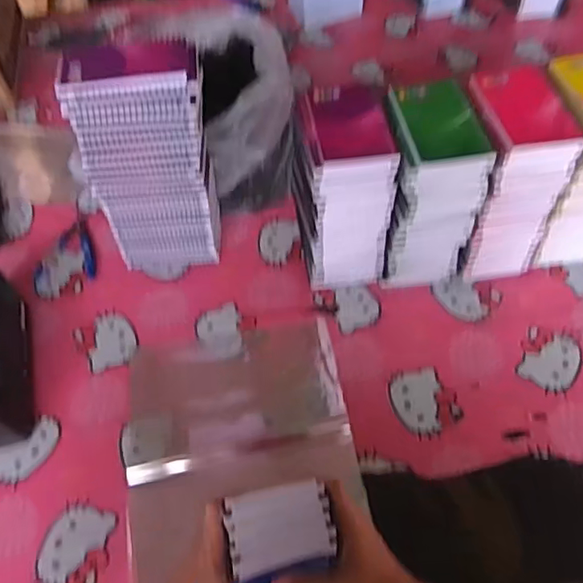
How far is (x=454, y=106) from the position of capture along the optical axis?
59.2 centimetres

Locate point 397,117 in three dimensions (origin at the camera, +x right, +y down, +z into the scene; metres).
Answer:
(0.115, -0.190, 0.589)

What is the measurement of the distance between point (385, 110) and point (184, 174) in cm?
24.1

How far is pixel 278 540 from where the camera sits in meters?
0.44

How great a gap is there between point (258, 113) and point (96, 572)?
58.0cm

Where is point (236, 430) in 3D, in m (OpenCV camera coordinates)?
(-0.065, 0.166, 0.641)

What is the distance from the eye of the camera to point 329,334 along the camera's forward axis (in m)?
0.70

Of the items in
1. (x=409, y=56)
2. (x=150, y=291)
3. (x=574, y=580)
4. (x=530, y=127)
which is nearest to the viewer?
(x=574, y=580)

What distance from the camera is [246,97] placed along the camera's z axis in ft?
2.40

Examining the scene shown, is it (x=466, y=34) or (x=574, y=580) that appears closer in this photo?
(x=574, y=580)

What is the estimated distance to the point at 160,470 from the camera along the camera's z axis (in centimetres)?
61.0

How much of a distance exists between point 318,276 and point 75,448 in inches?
14.34

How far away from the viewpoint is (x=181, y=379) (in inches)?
26.43

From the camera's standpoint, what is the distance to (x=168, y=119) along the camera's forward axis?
57.1 centimetres

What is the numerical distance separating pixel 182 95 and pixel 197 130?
4.7 centimetres

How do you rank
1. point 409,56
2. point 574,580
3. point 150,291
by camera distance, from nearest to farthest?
point 574,580 → point 150,291 → point 409,56

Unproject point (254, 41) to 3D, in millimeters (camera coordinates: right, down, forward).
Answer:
(-61, -411, 886)

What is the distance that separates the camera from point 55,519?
0.58 metres

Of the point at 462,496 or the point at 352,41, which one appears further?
the point at 352,41

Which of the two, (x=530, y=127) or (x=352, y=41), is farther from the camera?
(x=352, y=41)

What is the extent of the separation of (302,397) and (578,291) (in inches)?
15.81

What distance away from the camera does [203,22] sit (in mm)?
918

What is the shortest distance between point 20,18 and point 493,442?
1207mm
